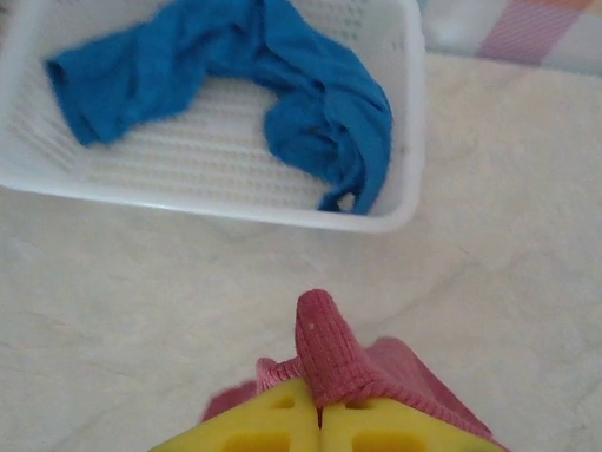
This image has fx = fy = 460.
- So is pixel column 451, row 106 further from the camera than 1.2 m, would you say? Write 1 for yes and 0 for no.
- 0
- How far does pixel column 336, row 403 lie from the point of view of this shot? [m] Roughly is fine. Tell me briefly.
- 0.08 m, roughly.
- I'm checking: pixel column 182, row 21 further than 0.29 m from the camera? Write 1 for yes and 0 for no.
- 1
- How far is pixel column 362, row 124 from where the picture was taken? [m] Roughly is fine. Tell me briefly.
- 0.40 m.
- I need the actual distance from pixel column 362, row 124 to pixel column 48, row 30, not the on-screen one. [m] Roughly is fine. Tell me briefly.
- The distance is about 0.29 m.
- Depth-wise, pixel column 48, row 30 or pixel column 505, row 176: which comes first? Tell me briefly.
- Going with pixel column 48, row 30.
